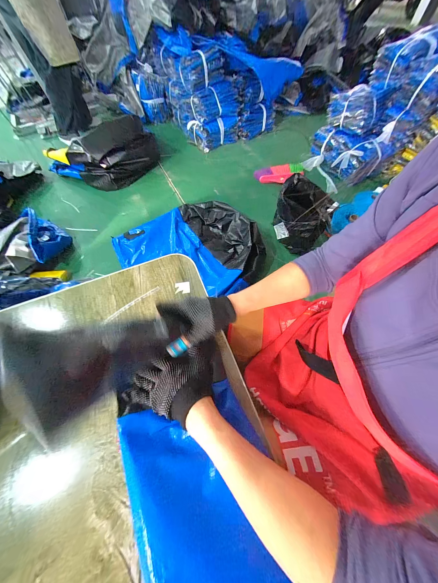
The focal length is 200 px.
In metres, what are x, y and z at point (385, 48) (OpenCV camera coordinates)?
(1.024, -1.510, 1.217)

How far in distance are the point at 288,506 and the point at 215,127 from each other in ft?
6.538

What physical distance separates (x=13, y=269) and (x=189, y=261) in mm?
996

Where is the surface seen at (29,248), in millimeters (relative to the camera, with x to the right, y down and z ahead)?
(-900, -207, 934)

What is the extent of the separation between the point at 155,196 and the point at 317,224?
1.060 m

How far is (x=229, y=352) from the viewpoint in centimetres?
38.3

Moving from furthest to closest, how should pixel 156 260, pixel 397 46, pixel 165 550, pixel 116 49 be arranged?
pixel 116 49 → pixel 397 46 → pixel 156 260 → pixel 165 550

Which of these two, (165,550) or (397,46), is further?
(397,46)

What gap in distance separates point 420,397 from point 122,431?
1.216 ft

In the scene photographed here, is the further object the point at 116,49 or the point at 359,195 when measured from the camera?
the point at 116,49

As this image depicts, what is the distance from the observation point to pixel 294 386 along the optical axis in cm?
40.5

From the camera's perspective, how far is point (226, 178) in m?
1.412

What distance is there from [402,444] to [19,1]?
2.230 metres

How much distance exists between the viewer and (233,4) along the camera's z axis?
134.6 centimetres

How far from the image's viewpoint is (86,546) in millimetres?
269

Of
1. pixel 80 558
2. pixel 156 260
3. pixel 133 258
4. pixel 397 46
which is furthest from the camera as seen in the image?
pixel 397 46

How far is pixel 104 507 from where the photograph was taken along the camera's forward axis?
28.7 cm

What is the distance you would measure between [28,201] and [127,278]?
4.906ft

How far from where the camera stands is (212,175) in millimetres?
1448

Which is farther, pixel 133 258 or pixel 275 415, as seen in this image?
pixel 133 258

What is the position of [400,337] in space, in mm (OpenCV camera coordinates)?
(174, 44, 189)

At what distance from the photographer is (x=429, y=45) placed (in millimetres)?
1118

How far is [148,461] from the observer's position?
285 millimetres
